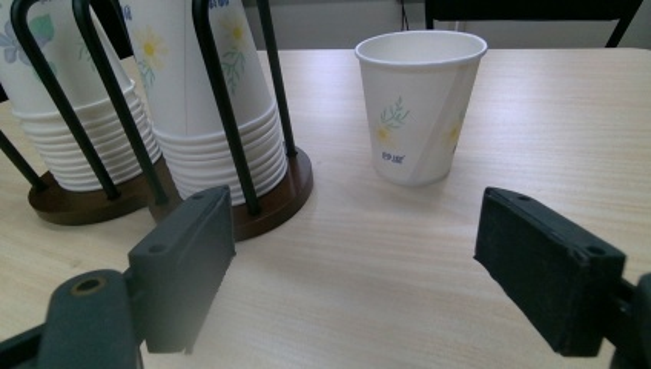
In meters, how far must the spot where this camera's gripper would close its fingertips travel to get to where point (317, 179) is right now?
0.12

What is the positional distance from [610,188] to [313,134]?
0.21 meters

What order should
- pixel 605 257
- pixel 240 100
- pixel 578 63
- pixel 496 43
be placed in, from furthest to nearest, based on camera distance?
pixel 496 43 > pixel 578 63 > pixel 240 100 > pixel 605 257

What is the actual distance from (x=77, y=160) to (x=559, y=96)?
0.39 metres

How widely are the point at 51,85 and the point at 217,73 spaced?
0.10 metres

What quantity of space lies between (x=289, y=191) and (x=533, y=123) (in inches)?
8.15

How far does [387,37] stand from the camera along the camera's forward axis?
0.713 ft

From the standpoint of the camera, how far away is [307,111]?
330 mm

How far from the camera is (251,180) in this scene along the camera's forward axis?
17.8 cm

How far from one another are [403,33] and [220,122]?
0.438 ft

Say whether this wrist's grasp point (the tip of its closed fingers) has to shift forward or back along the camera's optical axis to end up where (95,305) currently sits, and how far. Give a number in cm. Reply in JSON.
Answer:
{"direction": "back", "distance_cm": 5.9}

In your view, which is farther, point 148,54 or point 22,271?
point 22,271

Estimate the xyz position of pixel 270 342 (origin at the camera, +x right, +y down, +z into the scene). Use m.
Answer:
(-0.022, 0.066, 0.139)

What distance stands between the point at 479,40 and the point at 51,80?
23.1 centimetres

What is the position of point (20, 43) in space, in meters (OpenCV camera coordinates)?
(-0.147, -0.068, 0.161)

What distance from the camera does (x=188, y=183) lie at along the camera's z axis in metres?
0.19

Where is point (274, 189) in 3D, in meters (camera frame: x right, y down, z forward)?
(-0.031, 0.004, 0.206)

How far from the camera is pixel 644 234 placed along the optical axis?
0.17 metres

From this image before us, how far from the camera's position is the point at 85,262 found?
0.19 metres

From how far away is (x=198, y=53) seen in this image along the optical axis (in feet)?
0.50

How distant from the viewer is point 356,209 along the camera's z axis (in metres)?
0.20

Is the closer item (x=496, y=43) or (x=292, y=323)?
(x=292, y=323)

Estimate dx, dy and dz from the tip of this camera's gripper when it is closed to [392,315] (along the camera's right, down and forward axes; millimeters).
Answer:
(20, 50, 30)

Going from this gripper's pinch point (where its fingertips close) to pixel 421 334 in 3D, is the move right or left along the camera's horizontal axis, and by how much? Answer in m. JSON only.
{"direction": "right", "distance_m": 0.030}

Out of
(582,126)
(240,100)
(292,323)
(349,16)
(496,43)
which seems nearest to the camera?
(292,323)

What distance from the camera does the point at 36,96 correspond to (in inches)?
7.43

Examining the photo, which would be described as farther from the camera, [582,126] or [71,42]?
[582,126]
